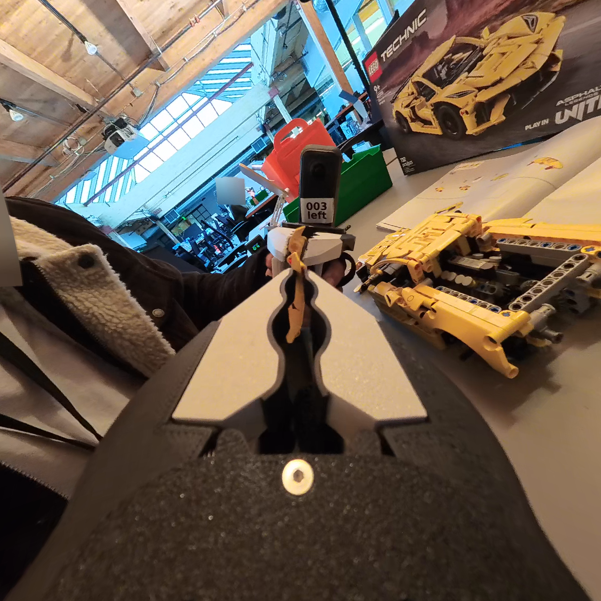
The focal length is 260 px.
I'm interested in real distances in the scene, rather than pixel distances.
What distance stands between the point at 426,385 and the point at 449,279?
177 millimetres

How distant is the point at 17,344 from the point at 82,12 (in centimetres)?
464.5

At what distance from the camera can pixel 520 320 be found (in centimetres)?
14.7

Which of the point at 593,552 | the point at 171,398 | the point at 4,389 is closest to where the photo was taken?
the point at 171,398

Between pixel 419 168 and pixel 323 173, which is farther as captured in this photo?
pixel 419 168

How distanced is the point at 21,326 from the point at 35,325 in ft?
0.04

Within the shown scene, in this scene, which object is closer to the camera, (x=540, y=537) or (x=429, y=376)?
(x=540, y=537)

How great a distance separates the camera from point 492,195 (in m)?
0.30

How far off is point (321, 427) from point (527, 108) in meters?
0.52

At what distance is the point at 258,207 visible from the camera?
303.4 centimetres

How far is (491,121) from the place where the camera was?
1.370 feet

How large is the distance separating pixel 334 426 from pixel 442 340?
173mm

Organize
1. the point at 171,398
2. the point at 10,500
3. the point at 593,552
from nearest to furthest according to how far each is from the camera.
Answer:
the point at 171,398 < the point at 593,552 < the point at 10,500

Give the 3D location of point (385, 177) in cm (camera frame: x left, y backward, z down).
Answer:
(-21.5, -64.5, -30.9)

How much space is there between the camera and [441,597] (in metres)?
0.04

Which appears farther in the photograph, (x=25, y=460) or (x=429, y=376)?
(x=25, y=460)

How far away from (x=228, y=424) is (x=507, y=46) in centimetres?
55.8

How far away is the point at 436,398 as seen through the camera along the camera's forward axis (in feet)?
0.22

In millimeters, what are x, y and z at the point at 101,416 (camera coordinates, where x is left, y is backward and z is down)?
(197, -261, 115)

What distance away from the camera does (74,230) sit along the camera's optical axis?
325 millimetres

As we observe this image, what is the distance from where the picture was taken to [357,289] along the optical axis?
36.3 centimetres

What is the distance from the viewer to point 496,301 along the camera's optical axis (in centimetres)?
19.4

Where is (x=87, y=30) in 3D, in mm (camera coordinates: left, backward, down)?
(2488, -3040, -3167)
